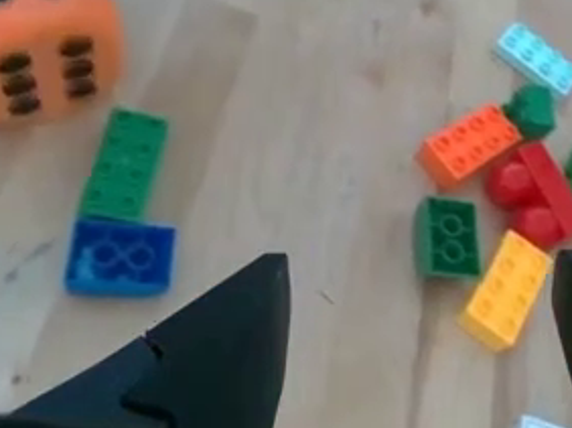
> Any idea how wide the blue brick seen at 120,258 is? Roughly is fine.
Somewhere near 5 centimetres.
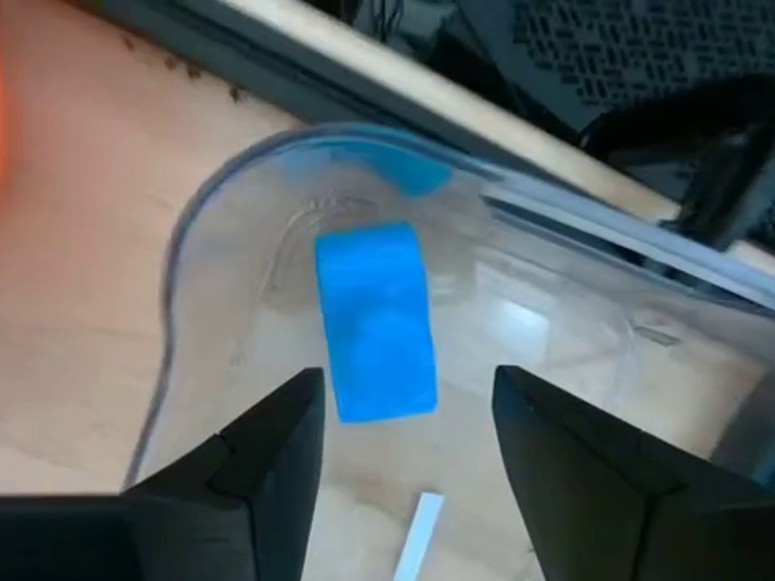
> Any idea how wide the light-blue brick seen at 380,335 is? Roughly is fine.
Somewhere near 3 centimetres.
